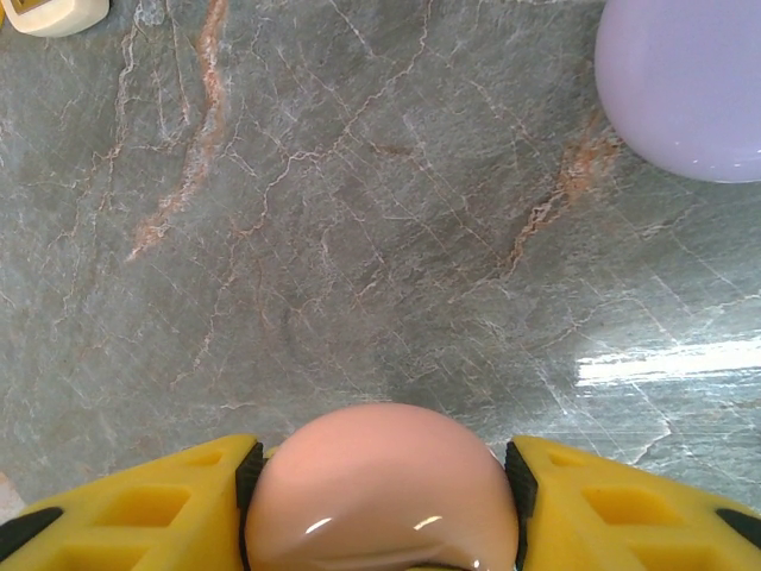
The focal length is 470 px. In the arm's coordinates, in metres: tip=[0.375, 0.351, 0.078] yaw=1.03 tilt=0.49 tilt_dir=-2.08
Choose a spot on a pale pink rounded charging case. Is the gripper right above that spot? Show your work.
Pale pink rounded charging case: pixel (387, 487)
Where the gripper would land: (476, 324)
Offset right in the picture ≈ 0.008 m (measured in the arm's xy plane; from this camera angle, the point appears left of the landing spot)
Offset up in the picture ≈ 0.014 m (measured in the arm's xy plane; from this camera angle, the point appears below the landing spot)
Picture right, in the arm's axes = (cos(yaw), sin(yaw)) = (cos(1.03), sin(1.03)) = (0.515, 0.857)
Picture up, in the arm's axes = (-sin(yaw), cos(yaw)) = (-0.857, 0.515)
Move = offset right · picture right + offset up · picture up = 0.008 · (0.515, 0.857) + 0.014 · (-0.857, 0.515) = (-0.008, 0.014) m
Goal = tip + move = (0.375, 0.351) + (-0.008, 0.014) = (0.367, 0.365) m
Length of the move = √((-0.008)² + 0.014²) = 0.016 m
Lined up (within 0.02 m)? 0.016 < 0.02, so yes
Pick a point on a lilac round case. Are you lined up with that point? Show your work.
Lilac round case: pixel (678, 62)
Where the gripper would land: (476, 324)
Offset right in the picture ≈ 0.035 m
Offset up in the picture ≈ 0.072 m
Picture right, in the arm's axes = (cos(yaw), sin(yaw)) = (cos(1.03), sin(1.03)) = (0.515, 0.857)
Picture up, in the arm's axes = (-sin(yaw), cos(yaw)) = (-0.857, 0.515)
Move = offset right · picture right + offset up · picture up = 0.035 · (0.515, 0.857) + 0.072 · (-0.857, 0.515) = (-0.044, 0.067) m
Goal = tip + move = (0.375, 0.351) + (-0.044, 0.067) = (0.331, 0.418) m
Length of the move = √((-0.044)² + 0.067²) = 0.080 m
Lined up (within 0.02 m)? 0.080 ≥ 0.02, so no
